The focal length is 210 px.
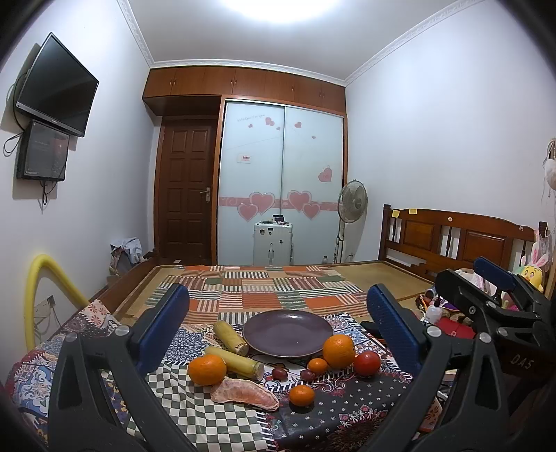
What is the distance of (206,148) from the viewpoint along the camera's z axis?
2678 mm

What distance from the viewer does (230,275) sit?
1.333m

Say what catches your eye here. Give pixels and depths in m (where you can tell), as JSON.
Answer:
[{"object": "red tomato", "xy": [367, 362], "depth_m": 0.284}, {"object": "big orange", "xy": [339, 350], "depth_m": 0.306}, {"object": "cloth-covered tabletop", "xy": [313, 417]}, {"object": "round dark purple plate", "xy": [287, 334], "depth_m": 0.430}, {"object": "patchwork bedspread", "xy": [271, 289], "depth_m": 1.161}, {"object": "small mandarin", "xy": [317, 365], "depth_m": 0.301}]

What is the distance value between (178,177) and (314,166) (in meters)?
1.797

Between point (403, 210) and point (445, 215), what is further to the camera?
point (403, 210)

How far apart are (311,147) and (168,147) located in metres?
1.932

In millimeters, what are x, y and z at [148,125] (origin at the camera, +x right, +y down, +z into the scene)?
(-1718, -1314, 2227)

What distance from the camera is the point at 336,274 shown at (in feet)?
4.696

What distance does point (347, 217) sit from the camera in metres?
2.012

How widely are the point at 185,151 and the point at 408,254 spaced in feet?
9.403

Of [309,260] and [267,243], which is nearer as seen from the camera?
[267,243]

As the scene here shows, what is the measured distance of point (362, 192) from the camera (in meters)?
2.018

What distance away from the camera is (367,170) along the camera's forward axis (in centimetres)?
209.4

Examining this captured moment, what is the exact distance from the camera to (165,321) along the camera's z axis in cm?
8.4

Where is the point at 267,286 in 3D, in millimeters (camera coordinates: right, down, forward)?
(-65, 356, 1195)

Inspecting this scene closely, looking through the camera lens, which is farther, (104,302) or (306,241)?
(306,241)

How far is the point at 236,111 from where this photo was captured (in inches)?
85.05

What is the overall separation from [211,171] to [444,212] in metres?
2.660
